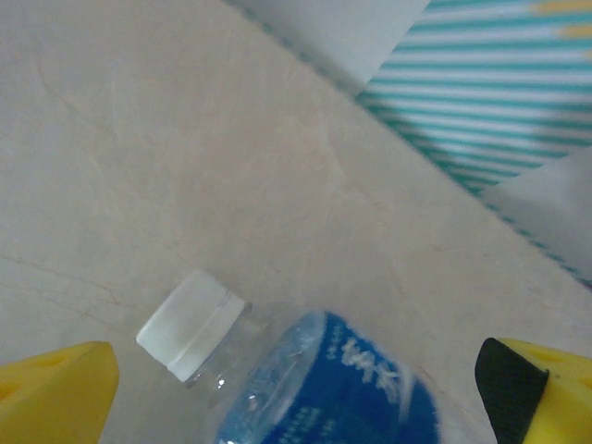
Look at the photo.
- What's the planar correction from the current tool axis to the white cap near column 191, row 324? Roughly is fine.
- 4 cm to the left, 3 cm down
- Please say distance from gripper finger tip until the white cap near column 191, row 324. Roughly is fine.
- ~7 cm
